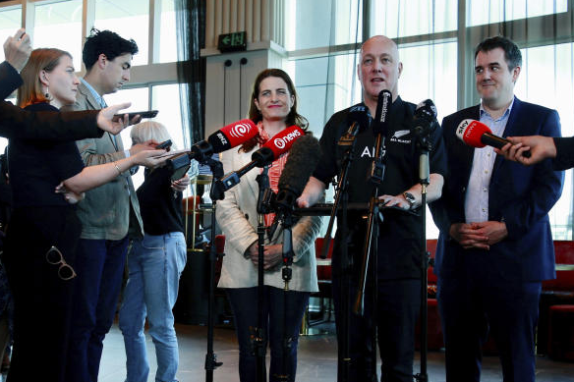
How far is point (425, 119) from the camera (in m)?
1.876
